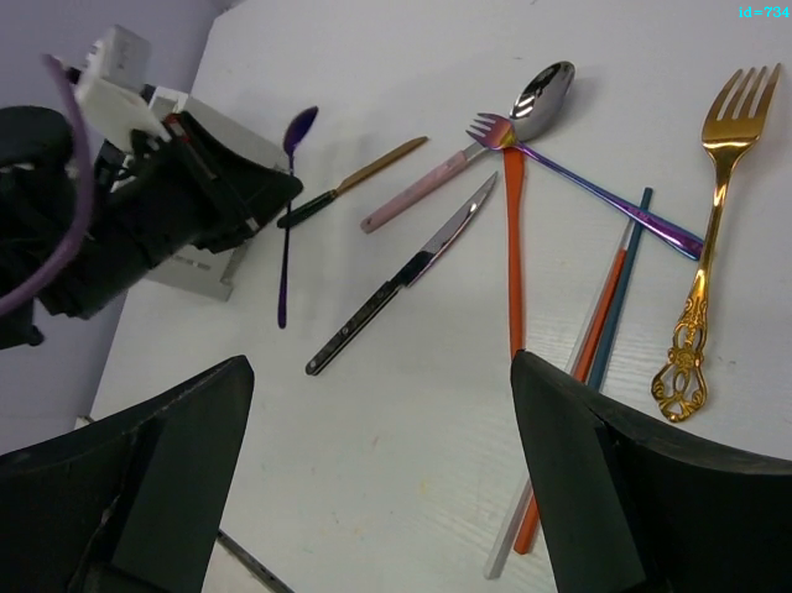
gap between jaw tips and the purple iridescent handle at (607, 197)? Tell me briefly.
About 21.7 cm from the purple iridescent handle at (607, 197).
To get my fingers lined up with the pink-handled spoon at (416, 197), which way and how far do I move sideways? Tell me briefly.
About 2.1 cm right.
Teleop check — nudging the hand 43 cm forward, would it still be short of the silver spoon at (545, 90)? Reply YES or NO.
NO
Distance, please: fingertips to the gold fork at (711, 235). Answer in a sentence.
The gap is 20.1 cm.
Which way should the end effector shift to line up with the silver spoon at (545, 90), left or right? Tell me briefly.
right
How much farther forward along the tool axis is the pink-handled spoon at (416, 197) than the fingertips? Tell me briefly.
24.3 cm from the fingertips.
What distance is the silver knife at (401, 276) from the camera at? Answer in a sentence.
The camera is 39.2 cm from the silver knife at (401, 276).
